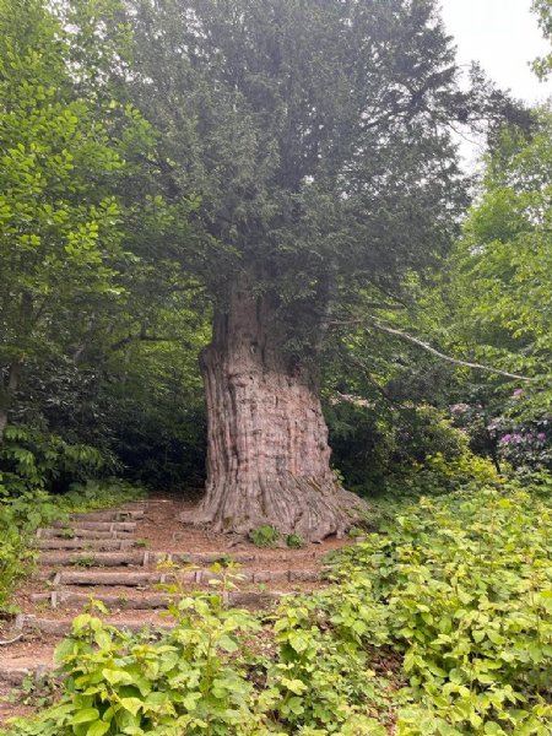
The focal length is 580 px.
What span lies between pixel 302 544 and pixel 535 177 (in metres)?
12.3

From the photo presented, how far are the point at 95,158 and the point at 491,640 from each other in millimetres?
6025

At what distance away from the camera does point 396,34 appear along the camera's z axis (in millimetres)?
8570

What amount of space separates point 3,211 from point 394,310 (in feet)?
19.9

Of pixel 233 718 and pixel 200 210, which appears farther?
pixel 200 210

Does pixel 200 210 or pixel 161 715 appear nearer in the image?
pixel 161 715

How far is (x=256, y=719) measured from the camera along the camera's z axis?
262 centimetres

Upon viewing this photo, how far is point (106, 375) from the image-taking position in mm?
10305

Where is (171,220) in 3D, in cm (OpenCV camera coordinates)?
(-130, -183, 716)

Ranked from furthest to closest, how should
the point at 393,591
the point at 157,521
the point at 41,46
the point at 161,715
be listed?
the point at 157,521 → the point at 41,46 → the point at 393,591 → the point at 161,715

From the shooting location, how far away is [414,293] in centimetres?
894

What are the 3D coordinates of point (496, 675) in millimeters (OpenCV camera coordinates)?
(1303, 1818, 3420)

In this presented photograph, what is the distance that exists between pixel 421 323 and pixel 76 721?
906 centimetres

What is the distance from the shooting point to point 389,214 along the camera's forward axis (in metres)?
7.39

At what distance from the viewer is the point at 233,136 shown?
7324 millimetres

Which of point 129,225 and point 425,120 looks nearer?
point 129,225

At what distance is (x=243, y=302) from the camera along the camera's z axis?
8.59 metres

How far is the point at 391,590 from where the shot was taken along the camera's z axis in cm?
446

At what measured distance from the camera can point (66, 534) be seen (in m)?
6.50

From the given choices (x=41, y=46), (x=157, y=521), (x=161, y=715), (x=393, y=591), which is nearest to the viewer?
(x=161, y=715)

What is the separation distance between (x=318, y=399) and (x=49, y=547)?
443 centimetres

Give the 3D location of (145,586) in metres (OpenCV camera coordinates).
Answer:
(-1.17, 1.97, 5.19)

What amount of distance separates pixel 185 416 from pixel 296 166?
524 cm
